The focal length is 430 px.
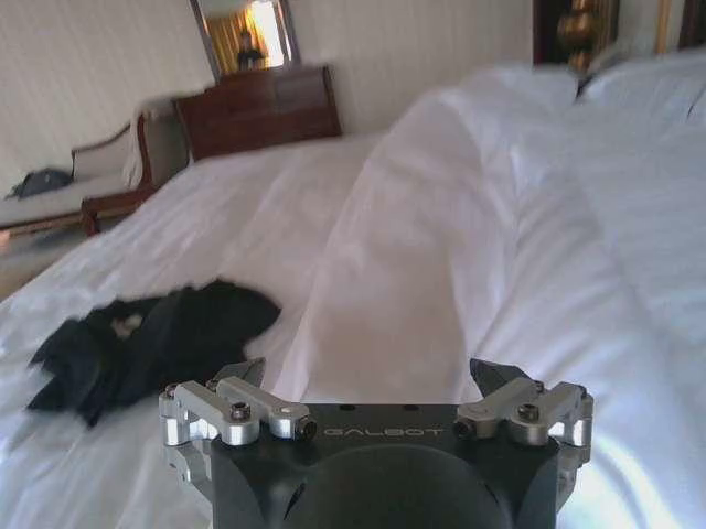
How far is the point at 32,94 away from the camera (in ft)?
11.419

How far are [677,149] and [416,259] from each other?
42.89 inches

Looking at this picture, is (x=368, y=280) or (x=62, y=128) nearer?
(x=368, y=280)

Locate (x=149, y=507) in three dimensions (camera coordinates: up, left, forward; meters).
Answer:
(-0.217, 0.180, 0.387)

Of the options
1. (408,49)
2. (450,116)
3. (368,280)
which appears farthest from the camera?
(408,49)

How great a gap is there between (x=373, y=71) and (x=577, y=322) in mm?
3372

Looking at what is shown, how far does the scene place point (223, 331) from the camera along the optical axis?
1.895ft

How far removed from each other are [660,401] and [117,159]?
4040 millimetres

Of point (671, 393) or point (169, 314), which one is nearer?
point (671, 393)

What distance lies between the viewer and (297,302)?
0.659 m

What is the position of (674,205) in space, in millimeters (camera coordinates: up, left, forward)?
(114, -595, 779)

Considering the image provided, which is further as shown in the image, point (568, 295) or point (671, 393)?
point (568, 295)

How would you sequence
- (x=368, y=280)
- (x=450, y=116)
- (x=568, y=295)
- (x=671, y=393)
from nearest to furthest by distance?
(x=368, y=280) → (x=671, y=393) → (x=568, y=295) → (x=450, y=116)

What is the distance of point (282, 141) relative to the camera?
10.339ft

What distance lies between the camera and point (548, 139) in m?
0.690

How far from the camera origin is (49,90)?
346.9 centimetres

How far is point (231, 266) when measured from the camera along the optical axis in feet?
2.650

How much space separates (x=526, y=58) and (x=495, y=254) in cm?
346.7

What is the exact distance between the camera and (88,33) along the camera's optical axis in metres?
3.276

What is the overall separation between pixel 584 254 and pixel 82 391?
581 millimetres

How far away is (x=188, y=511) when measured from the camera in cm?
37.7

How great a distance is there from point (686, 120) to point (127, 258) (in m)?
1.503

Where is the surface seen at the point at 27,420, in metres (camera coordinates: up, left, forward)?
(-0.184, 0.387, 0.516)
